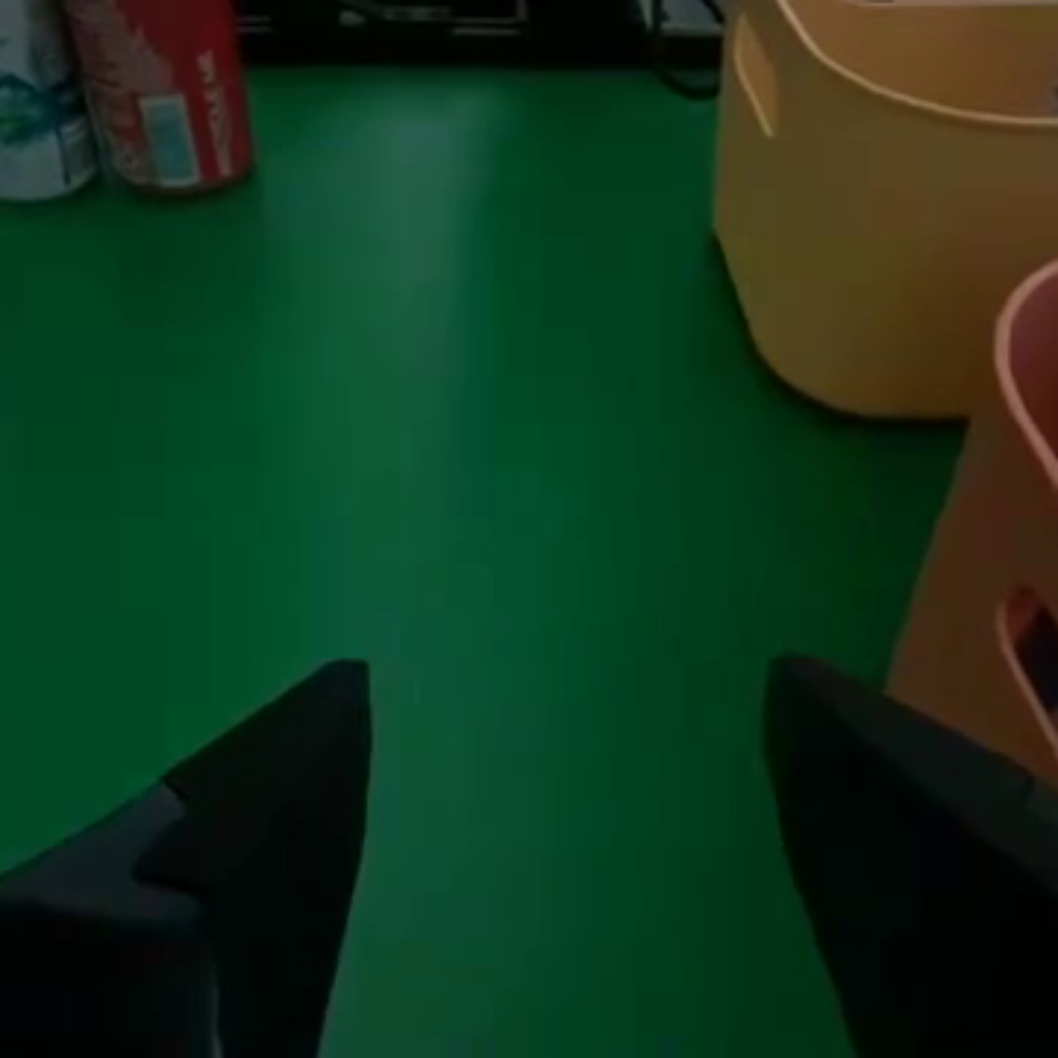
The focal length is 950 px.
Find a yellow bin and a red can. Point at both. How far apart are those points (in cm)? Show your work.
Yellow bin: at (906, 189), depth ~ 26.3 cm
Red can: at (163, 57), depth ~ 37.2 cm
Difference across the image ~ 25.8 cm
Depth difference = 37.2 - 26.3 = 10.9 cm
Total distance = sqrt(difference across the image**2 + depth difference**2) = sqrt(25.8**2 + 10.9**2) = 28.0 cm
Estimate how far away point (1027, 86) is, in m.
0.38
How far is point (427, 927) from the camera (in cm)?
22.3
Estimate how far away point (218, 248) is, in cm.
39.7
